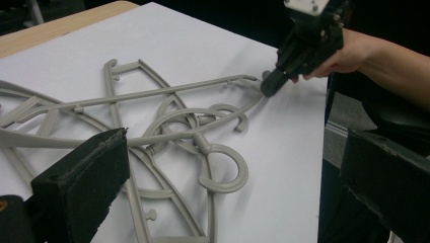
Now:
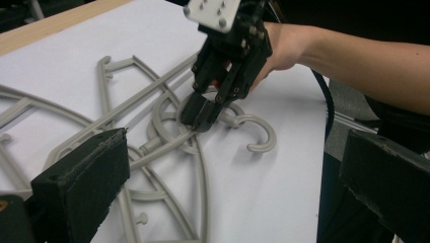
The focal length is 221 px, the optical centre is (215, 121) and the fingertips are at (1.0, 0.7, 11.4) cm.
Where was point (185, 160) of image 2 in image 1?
[191, 161]
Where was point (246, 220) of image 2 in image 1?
[250, 219]
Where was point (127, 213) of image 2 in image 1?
[136, 209]
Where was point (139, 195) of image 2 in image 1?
[147, 194]
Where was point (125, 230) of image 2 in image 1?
[135, 225]
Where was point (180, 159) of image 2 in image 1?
[186, 160]
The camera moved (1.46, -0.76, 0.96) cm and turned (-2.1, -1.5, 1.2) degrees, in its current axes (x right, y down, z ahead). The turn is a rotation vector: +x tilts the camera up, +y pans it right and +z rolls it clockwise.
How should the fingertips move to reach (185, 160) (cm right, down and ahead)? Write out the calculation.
Match in image 1: (191, 161)
Lens distortion: small
Corrected for the turn = (191, 161) rotated by (2.1, 1.5, -1.2) degrees = (198, 153)
Parallax in x = 198 - 185 = 13 px
Pixels from centre = 198 - 215 = -17 px
Depth = (focal length * move right - pixels from centre * move ahead) / parallax = (221 * 1.46 - (-17) * 0.96) / 13 = (322.66 - (-16.32)) / 13 = 338.98 / 13 = 26.1 cm
Right of the camera = (x - centre x) * depth / focal length = (185 - 215) * 26.1 / 221 = -3.5 cm
Down from the camera = (y - centre y) * depth / focal length = (160 - 121) * 26.1 / 221 = 4.6 cm
Offset = (right, down, depth) - fingertips = (-3.5, 4.6, 26.1) - (1.0, 0.7, 11.4) = (-4.5, 3.9, 14.7) cm
Between the fingers? no
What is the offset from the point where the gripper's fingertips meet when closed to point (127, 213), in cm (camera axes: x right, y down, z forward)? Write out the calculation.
Match in image 1: (136, 209)
Lens distortion: small
Corrected for the turn = (136, 209) rotated by (2.1, 1.5, -1.2) degrees = (145, 201)
Parallax in x = 145 - 127 = 18 px
Pixels from centre = 145 - 215 = -70 px
Depth = (focal length * move right - pixels from centre * move ahead) / parallax = (221 * 1.46 - (-70) * 0.96) / 18 = (322.66 - (-67.2)) / 18 = 389.86 / 18 = 21.7 cm
Right of the camera = (x - centre x) * depth / focal length = (127 - 215) * 21.7 / 221 = -8.6 cm
Down from the camera = (y - centre y) * depth / focal length = (213 - 121) * 21.7 / 221 = 9.0 cm
Offset = (right, down, depth) - fingertips = (-8.6, 9.0, 21.7) - (1.0, 0.7, 11.4) = (-9.6, 8.3, 10.3) cm
Between the fingers? no
